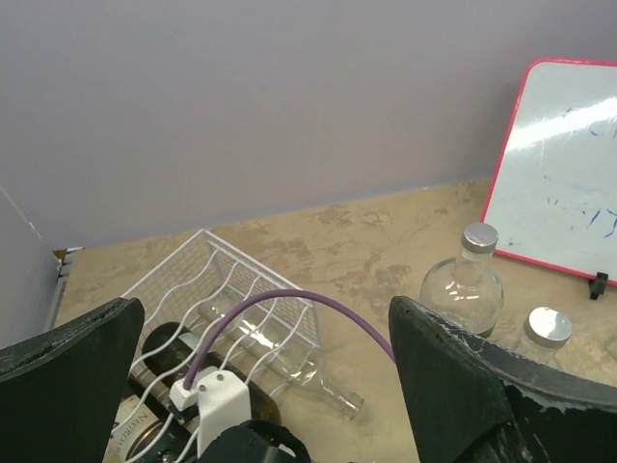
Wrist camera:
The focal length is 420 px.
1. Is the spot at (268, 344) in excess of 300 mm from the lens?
Yes.
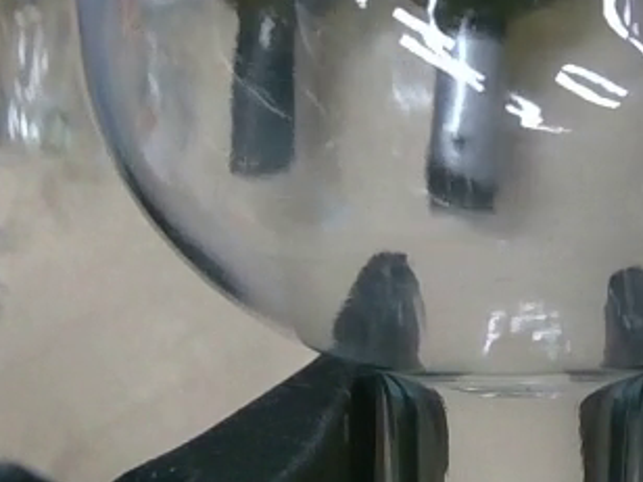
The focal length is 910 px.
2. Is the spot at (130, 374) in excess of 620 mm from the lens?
No.
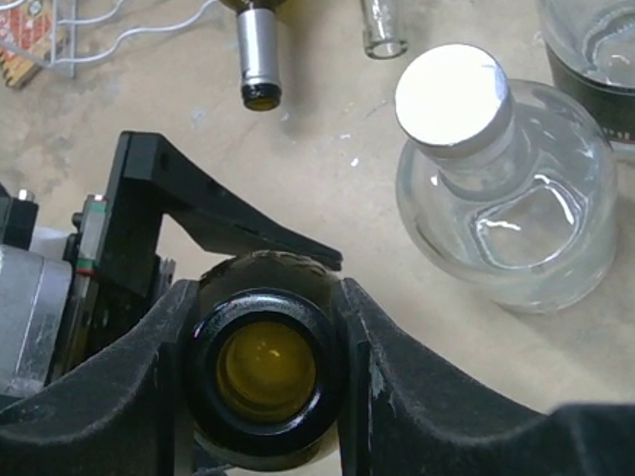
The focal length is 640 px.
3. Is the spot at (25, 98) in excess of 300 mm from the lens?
Yes.
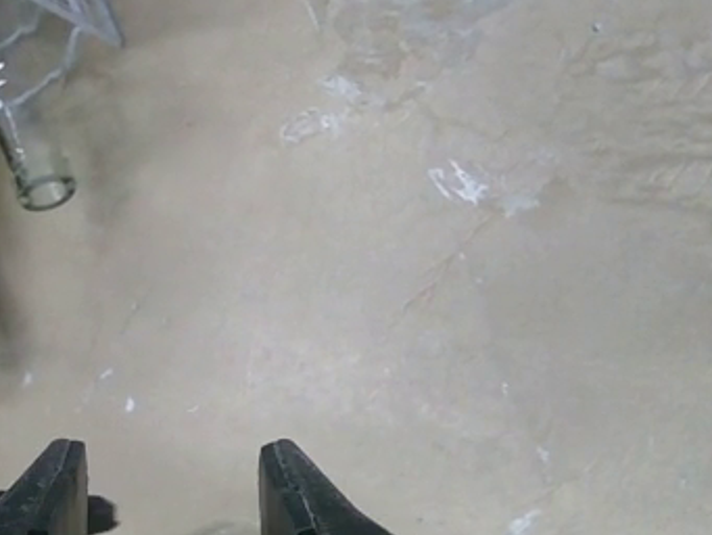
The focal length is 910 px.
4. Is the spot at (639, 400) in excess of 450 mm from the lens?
No.
